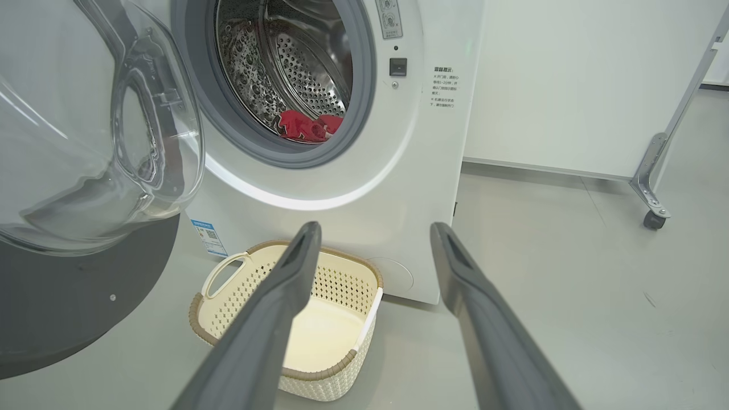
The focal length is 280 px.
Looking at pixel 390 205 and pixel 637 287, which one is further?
pixel 637 287

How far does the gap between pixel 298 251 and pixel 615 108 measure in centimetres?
102.1

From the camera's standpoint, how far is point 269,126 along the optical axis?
0.540 meters

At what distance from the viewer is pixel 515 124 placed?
2.851 ft

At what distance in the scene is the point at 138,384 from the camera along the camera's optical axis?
18.00 inches

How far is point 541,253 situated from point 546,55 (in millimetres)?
526

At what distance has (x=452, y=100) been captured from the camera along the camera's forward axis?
324 mm

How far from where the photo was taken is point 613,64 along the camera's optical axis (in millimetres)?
696

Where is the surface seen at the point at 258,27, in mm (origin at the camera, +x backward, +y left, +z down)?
(-647, 242, -407)

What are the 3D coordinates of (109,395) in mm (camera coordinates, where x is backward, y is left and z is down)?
(-441, 423, 326)

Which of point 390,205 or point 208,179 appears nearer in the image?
point 390,205

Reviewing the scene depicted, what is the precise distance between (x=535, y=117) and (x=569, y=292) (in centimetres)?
51.9

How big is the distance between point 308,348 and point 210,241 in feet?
1.104

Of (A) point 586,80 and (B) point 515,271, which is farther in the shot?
(A) point 586,80

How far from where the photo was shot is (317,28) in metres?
0.641

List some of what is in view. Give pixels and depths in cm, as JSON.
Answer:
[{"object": "caster", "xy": [654, 219], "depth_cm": 73.2}, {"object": "basket", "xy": [228, 307], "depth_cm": 47.9}]

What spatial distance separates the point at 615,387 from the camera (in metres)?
0.431

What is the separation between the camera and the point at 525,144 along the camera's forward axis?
89.2cm
